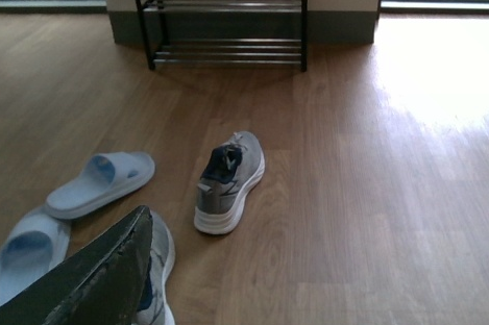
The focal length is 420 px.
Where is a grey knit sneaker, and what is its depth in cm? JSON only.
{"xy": [236, 167], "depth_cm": 73.3}
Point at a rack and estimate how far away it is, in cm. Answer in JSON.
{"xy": [285, 49], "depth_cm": 139.3}
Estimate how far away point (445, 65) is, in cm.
132.2
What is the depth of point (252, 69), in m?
1.278
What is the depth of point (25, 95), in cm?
113.5
